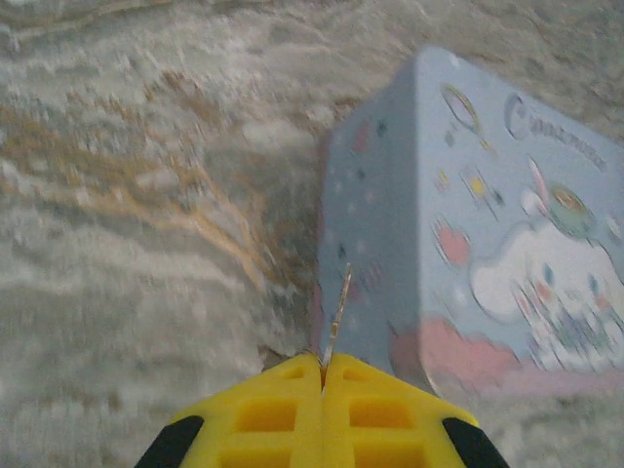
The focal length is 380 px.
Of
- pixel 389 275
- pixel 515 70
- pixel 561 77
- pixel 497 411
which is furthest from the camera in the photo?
pixel 561 77

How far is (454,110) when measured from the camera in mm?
144

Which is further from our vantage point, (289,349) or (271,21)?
(271,21)

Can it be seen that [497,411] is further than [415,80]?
Yes

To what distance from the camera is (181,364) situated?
15.0cm

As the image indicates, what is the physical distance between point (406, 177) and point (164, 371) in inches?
4.57

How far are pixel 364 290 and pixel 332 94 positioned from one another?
124 millimetres

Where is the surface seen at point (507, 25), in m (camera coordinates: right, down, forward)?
(0.164, -0.180, 0.326)

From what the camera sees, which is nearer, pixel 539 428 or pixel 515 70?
pixel 539 428

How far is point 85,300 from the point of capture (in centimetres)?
13.8

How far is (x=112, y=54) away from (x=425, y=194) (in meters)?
0.141

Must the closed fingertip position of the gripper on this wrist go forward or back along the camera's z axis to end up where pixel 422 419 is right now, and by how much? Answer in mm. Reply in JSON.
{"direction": "back", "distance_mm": 30}

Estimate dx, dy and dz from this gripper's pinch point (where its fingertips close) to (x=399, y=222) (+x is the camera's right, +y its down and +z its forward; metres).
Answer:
(0.027, -0.039, 0.037)

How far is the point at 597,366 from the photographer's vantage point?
0.161m

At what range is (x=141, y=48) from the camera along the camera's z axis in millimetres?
166

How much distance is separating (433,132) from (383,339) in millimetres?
74

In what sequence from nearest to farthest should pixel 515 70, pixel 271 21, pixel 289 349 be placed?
pixel 289 349 < pixel 271 21 < pixel 515 70

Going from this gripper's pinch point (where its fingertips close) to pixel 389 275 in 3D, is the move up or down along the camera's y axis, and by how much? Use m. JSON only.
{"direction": "up", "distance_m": 0.021}

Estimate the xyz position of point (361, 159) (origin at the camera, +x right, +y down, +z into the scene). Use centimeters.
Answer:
(1.9, -3.2, 16.3)

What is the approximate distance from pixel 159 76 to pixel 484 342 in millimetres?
170

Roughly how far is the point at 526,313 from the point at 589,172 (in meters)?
0.093

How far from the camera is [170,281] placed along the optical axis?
0.154 metres

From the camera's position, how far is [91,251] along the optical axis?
0.142 m

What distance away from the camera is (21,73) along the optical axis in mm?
142

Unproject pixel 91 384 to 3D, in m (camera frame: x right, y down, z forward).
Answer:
(-0.080, 0.053, 0.134)

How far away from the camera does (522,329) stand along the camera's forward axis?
5.51 inches

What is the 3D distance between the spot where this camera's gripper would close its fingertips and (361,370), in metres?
0.016
